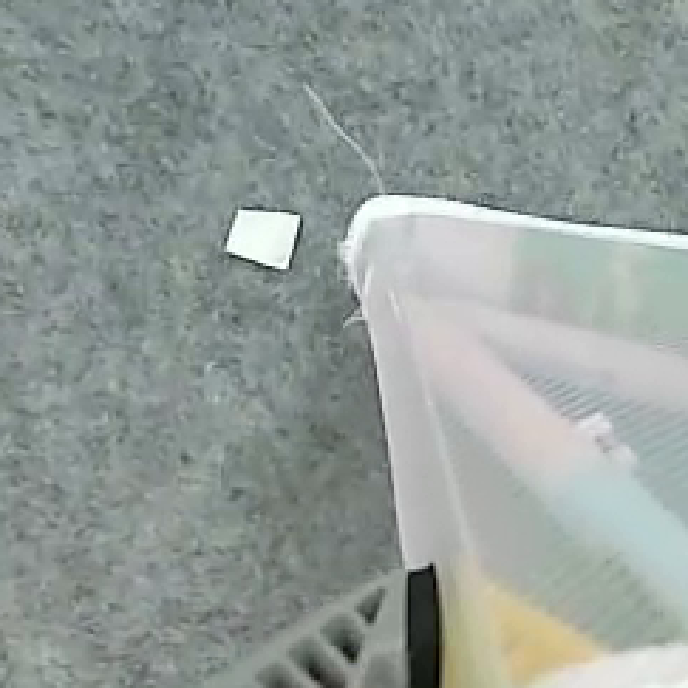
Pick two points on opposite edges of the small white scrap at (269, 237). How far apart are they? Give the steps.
Actual size ≈ 1.5 cm
Edge pixels: (230, 228), (299, 245)
Size in pixels = √((299 − 230)² + (245 − 228)²) = 71 px
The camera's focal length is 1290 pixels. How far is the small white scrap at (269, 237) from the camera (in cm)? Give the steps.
Depth = focal length × actual size / size in pixels = 1290 × 1.5 / 71 = 27.3 cm
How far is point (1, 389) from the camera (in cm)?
27.3
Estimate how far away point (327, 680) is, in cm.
11.4
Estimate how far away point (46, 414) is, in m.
0.275
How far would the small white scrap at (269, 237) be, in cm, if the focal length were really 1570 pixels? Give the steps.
Depth = focal length × actual size / size in pixels = 1570 × 1.5 / 71 = 33.2 cm
